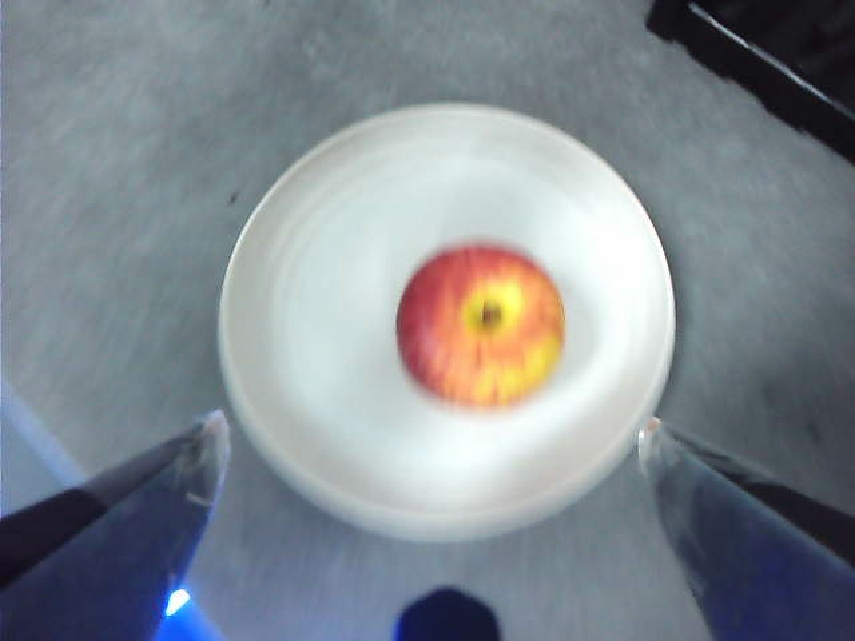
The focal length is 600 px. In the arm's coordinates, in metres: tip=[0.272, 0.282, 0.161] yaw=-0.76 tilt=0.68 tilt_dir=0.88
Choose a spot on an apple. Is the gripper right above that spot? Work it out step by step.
Apple: at (478, 310)
Where the gripper would land: (452, 472)
Offset right in the image ≈ 0.011 m
Offset up in the image ≈ 0.054 m
Image right, in the arm's axes = (cos(yaw), sin(yaw)) = (cos(-0.76), sin(-0.76)) = (0.725, -0.689)
Image up, in the arm's axes = (-sin(yaw), cos(yaw)) = (0.689, 0.725)
Move = offset right × image right + offset up × image up = 0.011 × (0.725, -0.689) + 0.054 × (0.689, 0.725) = (0.045, 0.032) m
Goal = tip + move = (0.272, 0.282) + (0.045, 0.032) = (0.317, 0.314) m
Length of the move = √(0.045² + 0.032²) = 0.055 m
Lined up (within 0.02 m)? 0.055 ≥ 0.02, so no
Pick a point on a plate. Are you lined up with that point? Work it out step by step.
Plate: at (414, 180)
Where the gripper would land: (452, 472)
Offset right in the image ≈ -0.020 m
Offset up in the image ≈ 0.146 m
Image right, in the arm's axes = (cos(yaw), sin(yaw)) = (cos(-0.76), sin(-0.76)) = (0.725, -0.689)
Image up, in the arm's axes = (-sin(yaw), cos(yaw)) = (0.689, 0.725)
Move = offset right × image right + offset up × image up = -0.020 × (0.725, -0.689) + 0.146 × (0.689, 0.725) = (0.086, 0.120) m
Goal = tip + move = (0.272, 0.282) + (0.086, 0.120) = (0.358, 0.402) m
Length of the move = √(0.086² + 0.120²) = 0.148 m
Lined up (within 0.02 m)? 0.148 ≥ 0.02, so no
